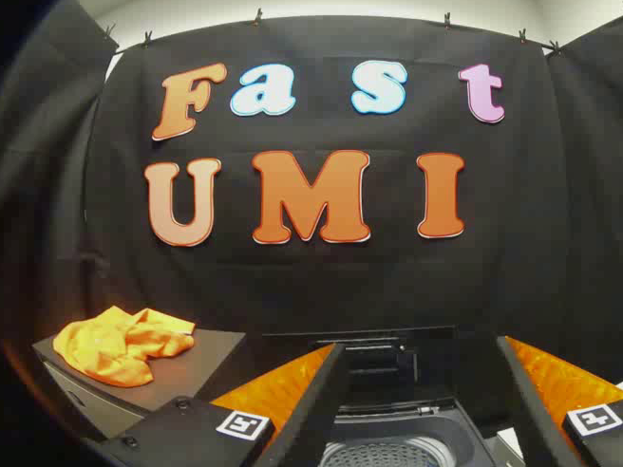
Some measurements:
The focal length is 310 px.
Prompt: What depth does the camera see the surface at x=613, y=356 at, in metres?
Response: Somewhere near 0.607 m.

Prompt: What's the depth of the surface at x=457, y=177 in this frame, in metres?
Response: Close to 0.919 m.

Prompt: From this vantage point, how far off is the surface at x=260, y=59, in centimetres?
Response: 99.2 cm.

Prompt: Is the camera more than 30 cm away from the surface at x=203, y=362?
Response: yes

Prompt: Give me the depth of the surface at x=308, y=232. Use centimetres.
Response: Around 96.6 cm.

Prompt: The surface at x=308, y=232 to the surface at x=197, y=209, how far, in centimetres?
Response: Best guess: 40.7 cm.

